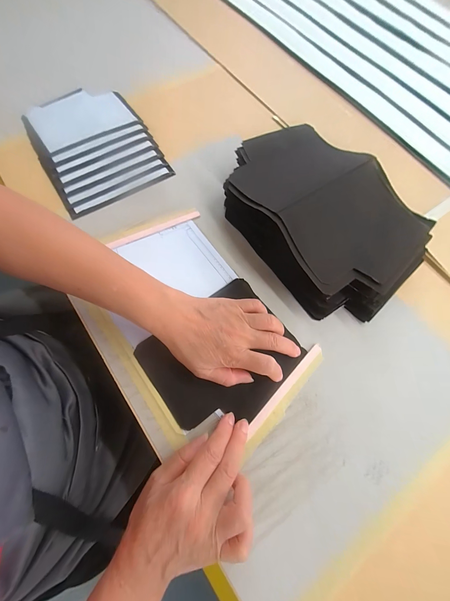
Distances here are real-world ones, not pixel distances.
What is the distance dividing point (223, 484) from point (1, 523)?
0.171 meters

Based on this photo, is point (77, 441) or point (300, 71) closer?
point (77, 441)

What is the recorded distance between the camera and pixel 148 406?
28.3 centimetres

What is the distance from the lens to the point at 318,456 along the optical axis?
0.904ft

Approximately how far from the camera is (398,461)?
0.278 meters

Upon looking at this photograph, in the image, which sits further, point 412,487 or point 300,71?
point 300,71

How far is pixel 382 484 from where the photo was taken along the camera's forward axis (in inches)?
10.53

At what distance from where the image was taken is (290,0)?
0.542m

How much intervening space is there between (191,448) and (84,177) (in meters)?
0.410

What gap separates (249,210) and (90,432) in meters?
0.363

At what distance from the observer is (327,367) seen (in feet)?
1.018

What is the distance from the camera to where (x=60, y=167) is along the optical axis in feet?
1.278

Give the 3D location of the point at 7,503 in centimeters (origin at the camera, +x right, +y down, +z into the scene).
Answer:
(-16.9, 15.8, 19.3)

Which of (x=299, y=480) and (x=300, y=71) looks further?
(x=300, y=71)

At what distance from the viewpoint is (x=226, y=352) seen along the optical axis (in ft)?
0.874

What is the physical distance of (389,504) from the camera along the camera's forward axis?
0.859ft

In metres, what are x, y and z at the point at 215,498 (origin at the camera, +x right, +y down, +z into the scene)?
(-0.009, 0.178, 0.223)

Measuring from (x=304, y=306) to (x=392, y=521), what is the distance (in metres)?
0.242

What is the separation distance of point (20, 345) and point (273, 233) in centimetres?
35.3

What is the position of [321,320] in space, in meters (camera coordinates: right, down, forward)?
(0.128, 0.026, 0.330)

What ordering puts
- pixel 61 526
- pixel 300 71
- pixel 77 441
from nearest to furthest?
pixel 61 526 → pixel 77 441 → pixel 300 71

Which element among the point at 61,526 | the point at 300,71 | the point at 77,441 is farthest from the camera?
the point at 300,71

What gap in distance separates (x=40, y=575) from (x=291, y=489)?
0.297 meters
